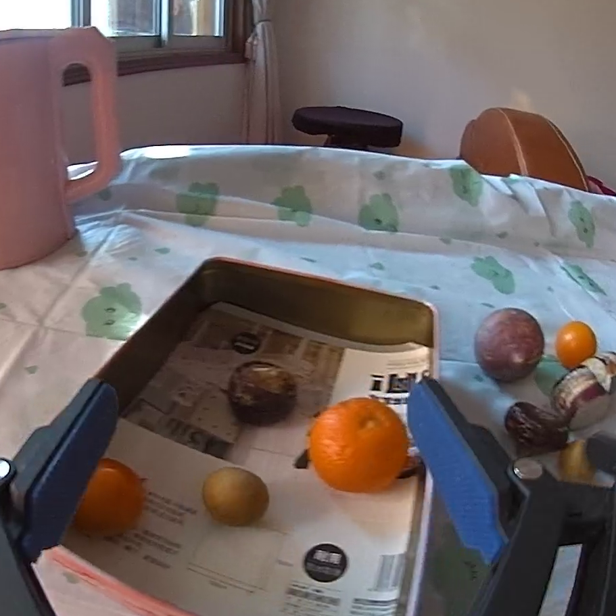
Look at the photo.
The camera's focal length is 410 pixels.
Measuring how far the pink kettle is from the dark wrinkled fruit at (262,390), with the tape's end hooked on the pink kettle, which way does the tape run across the photo: right or left? Answer in JSON. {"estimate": "right"}
If the dark wrinkled fruit at (262,390) and the pink kettle were both pushed leftward across the camera's view, which of the dark wrinkled fruit at (262,390) or the pink kettle would be in the lead? Answer in JSON. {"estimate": "the pink kettle"}
Under the convention that brightness falls off with distance from the lens in a depth image, which object shows up more brightly, the yellow-brown fruit at (234,494) or the pink kettle? Answer in JSON. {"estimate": "the yellow-brown fruit"}
Suppose the robot's fingers can barely span the pink kettle. Would they span the yellow-brown fruit at (234,494)? Answer in JSON. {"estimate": "yes"}
